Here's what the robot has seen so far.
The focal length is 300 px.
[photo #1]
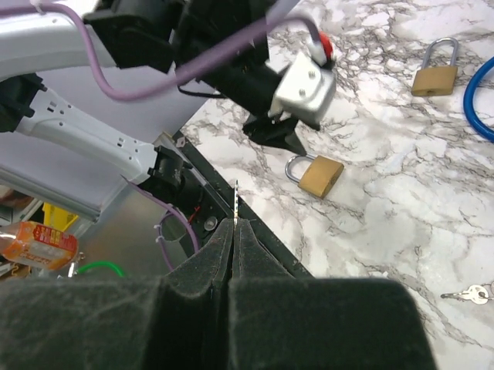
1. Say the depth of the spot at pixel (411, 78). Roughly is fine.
It's about 51 cm away.
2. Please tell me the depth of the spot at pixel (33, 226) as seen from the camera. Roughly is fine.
72 cm, roughly.
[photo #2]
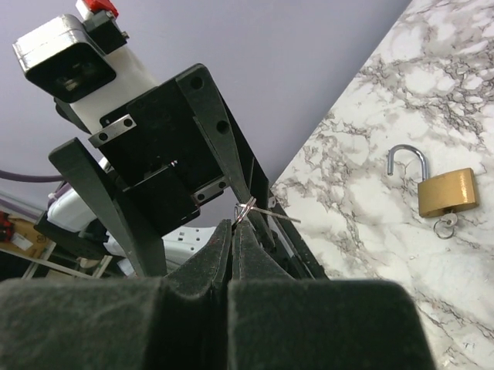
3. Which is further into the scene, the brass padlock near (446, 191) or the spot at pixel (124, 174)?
My answer is the brass padlock near (446, 191).
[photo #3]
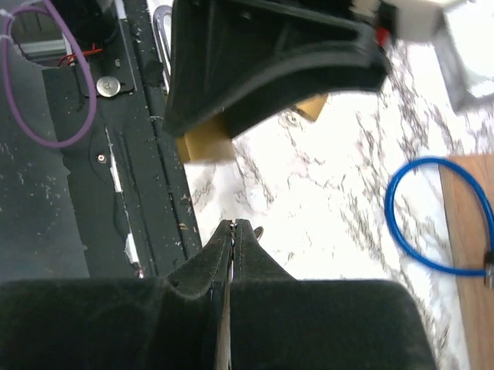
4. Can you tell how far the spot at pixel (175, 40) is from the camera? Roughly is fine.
It's roughly 16 cm from the lens.
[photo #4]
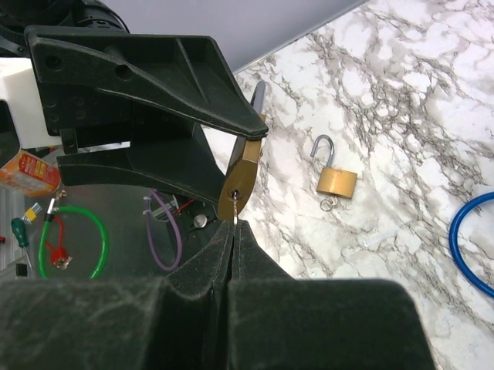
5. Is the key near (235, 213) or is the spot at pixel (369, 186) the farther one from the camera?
The spot at pixel (369, 186) sits farther back.
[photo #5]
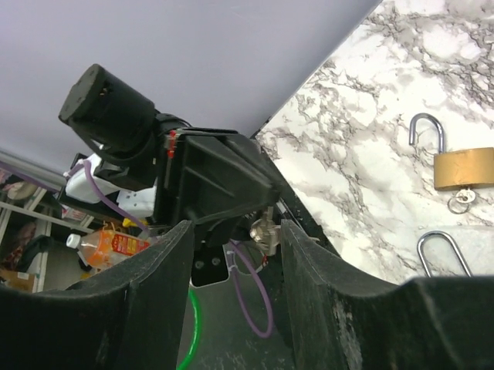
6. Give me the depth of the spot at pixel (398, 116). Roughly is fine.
Estimated at 50 cm.
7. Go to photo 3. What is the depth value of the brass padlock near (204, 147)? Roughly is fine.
It's 20 cm away.
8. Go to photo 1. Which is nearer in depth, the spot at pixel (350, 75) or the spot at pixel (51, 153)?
The spot at pixel (350, 75), by the look of it.
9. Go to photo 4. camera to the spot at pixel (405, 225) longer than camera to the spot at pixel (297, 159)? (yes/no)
no
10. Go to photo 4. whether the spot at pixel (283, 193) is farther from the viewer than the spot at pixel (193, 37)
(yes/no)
yes
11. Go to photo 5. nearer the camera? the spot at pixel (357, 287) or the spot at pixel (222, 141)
The closer one is the spot at pixel (357, 287).
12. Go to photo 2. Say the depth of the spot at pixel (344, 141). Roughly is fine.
I'd say 62 cm.
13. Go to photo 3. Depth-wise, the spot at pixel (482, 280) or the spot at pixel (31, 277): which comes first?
The spot at pixel (31, 277), I think.
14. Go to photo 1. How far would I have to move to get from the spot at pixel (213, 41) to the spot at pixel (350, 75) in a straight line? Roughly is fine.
About 38 cm.
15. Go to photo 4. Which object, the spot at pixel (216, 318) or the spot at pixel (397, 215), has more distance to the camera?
The spot at pixel (397, 215), by depth.
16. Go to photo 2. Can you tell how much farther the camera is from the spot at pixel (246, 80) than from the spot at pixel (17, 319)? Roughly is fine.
Roughly 66 cm farther from the camera.
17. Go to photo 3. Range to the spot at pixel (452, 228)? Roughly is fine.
Around 51 cm.
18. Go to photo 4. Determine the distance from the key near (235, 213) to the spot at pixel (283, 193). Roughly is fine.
Close to 43 cm.
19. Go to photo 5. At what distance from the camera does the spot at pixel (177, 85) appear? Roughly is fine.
Its depth is about 63 cm.
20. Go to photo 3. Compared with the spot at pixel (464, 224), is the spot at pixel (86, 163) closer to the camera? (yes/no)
yes
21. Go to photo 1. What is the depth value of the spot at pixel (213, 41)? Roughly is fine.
30 cm from the camera.
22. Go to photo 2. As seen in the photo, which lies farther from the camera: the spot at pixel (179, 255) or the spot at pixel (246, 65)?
The spot at pixel (246, 65).
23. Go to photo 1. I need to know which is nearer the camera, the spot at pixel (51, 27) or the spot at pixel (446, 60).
The spot at pixel (51, 27).
